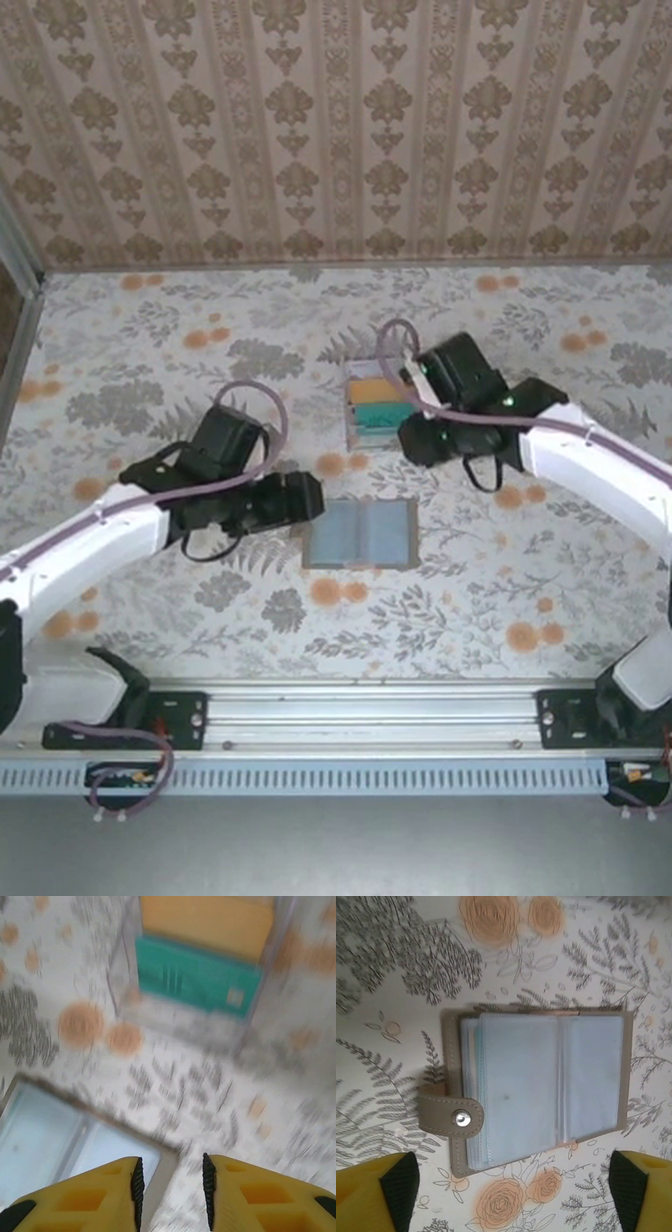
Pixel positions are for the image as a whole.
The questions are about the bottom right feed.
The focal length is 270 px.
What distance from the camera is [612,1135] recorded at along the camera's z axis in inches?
9.62

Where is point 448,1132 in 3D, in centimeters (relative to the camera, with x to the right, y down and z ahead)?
(-2.9, 3.6, 14.3)

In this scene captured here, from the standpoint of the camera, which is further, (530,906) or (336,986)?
(530,906)

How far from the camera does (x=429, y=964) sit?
0.152 m

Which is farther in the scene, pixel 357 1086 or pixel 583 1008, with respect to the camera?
pixel 583 1008

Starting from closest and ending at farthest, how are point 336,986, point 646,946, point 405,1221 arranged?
point 405,1221, point 336,986, point 646,946

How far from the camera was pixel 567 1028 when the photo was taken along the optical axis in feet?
0.631

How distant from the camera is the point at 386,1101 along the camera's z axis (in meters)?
0.150

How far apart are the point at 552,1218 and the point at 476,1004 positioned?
7.11 inches

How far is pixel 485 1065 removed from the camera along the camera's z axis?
16.4 cm

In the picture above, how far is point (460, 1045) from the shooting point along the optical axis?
16.2 cm

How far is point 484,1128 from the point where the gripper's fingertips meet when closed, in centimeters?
7.6

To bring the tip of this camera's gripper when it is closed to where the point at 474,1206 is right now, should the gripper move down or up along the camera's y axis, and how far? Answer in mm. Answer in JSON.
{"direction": "down", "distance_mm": 62}

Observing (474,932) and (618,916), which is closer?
(474,932)

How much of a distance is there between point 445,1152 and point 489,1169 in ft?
0.106

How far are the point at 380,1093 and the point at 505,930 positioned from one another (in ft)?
0.403

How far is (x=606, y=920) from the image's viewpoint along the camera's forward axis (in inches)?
8.29

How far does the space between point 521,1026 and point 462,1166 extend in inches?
3.79

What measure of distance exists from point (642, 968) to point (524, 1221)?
233mm

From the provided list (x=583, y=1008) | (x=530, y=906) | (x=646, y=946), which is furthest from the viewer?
(x=646, y=946)

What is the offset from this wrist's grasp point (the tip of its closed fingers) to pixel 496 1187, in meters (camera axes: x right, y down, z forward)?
(-0.009, 0.052, 0.097)

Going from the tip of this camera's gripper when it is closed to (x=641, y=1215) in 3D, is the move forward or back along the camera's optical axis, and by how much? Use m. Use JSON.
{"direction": "back", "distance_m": 0.021}

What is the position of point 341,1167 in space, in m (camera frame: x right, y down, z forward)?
(-0.085, 0.054, 0.143)

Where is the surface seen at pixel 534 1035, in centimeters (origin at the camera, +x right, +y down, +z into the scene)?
(2.0, -1.9, 17.9)

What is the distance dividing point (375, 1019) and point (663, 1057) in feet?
0.850

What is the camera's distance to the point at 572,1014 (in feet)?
0.674

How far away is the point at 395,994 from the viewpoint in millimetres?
146
